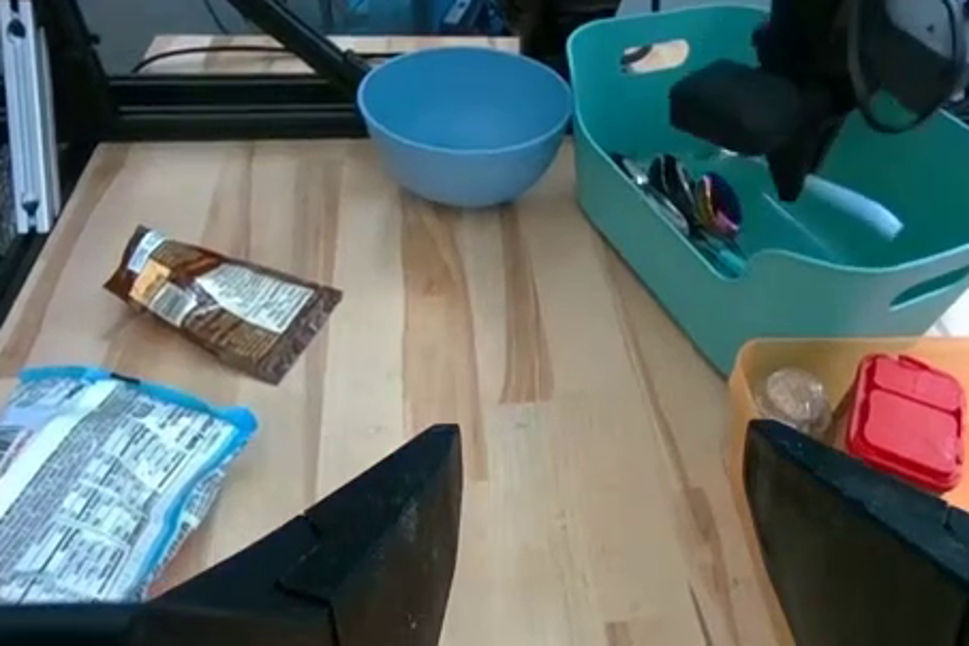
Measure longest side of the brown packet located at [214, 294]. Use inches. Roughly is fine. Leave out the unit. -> 5
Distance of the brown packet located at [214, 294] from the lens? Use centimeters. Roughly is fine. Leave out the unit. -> 42
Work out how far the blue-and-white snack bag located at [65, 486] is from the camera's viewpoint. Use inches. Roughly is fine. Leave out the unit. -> 11
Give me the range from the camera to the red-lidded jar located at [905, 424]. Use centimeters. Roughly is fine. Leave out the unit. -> 30
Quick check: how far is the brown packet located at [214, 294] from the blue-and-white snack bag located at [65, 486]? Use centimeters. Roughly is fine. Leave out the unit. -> 16
